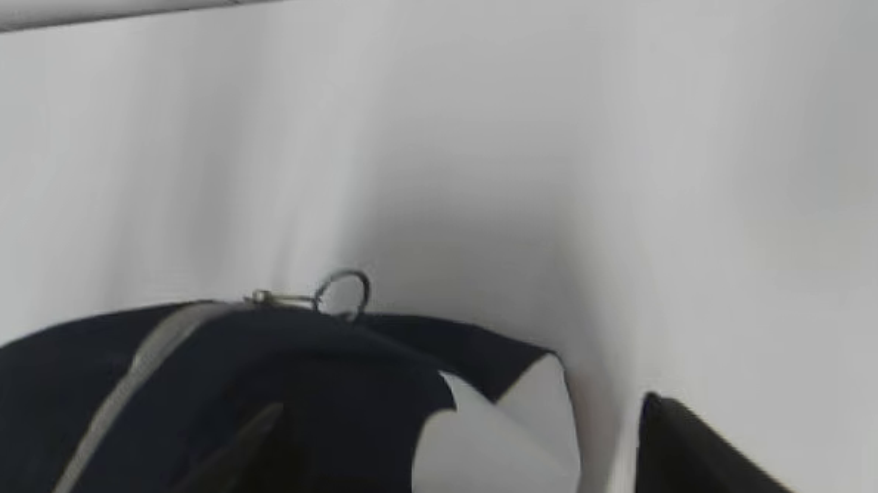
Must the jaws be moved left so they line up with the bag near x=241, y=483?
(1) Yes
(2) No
(1)
